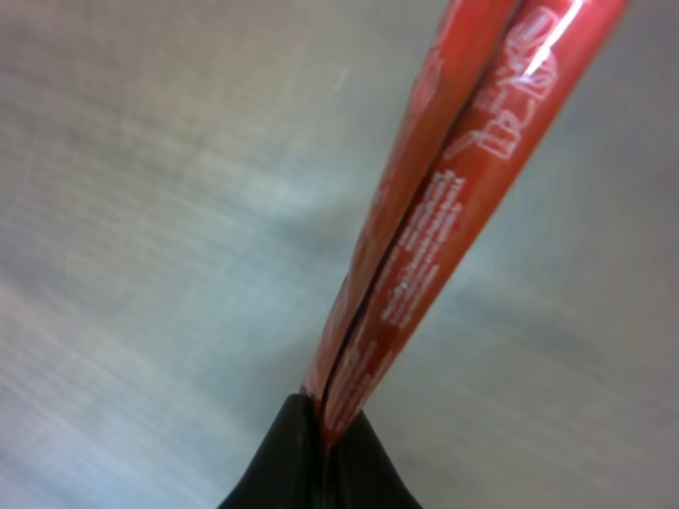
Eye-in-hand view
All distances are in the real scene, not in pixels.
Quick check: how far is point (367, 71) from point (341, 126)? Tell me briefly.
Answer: Somewhere around 1.2 inches.
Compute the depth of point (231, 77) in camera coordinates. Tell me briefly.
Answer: Looks like 8.9 inches.
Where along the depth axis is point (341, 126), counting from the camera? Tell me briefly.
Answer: That's 8.9 inches.
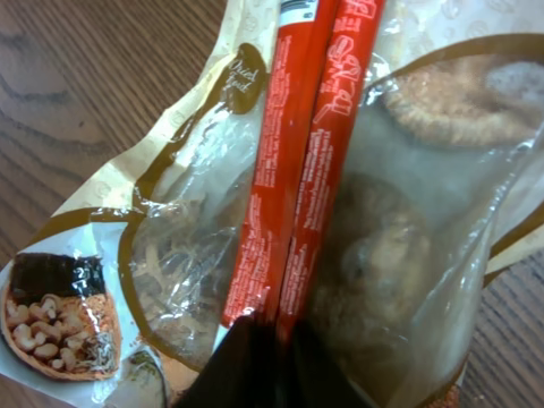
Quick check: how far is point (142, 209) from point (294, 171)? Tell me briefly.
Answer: Somewhere around 1.9 inches.
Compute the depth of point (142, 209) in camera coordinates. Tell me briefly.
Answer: Looks like 4.2 inches.
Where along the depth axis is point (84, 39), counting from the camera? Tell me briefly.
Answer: That's 6.2 inches.
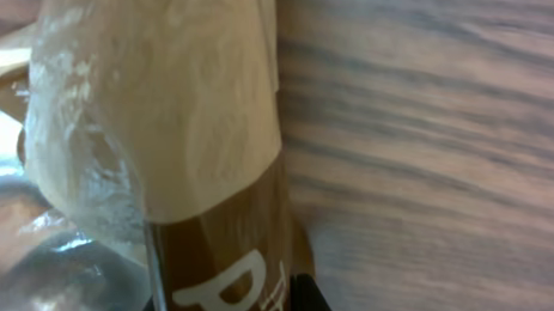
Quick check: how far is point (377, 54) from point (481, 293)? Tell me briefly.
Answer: Somewhere around 3.1 inches.
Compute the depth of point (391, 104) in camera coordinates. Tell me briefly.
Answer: Looks like 3.8 inches.
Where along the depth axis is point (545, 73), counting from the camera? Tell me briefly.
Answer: That's 3.8 inches.
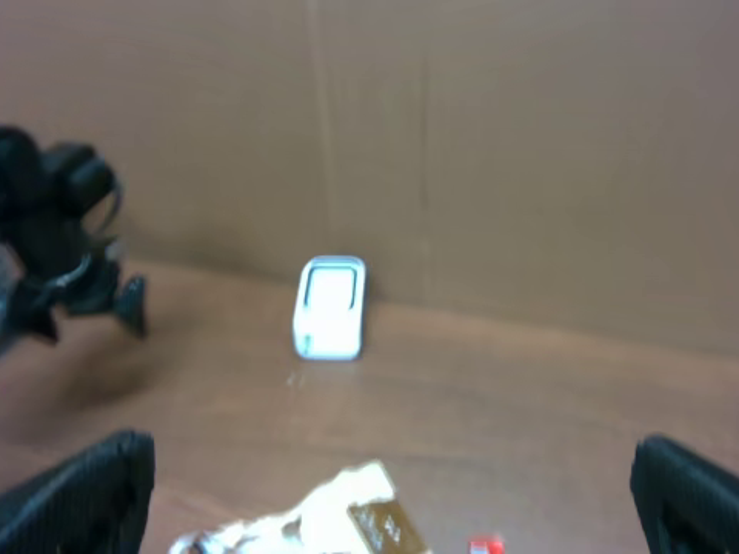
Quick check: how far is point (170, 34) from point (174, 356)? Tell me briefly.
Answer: Somewhere around 17.2 inches.
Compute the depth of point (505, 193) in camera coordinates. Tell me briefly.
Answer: Looks like 24.9 inches.
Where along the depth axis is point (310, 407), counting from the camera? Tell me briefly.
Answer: That's 25.0 inches.
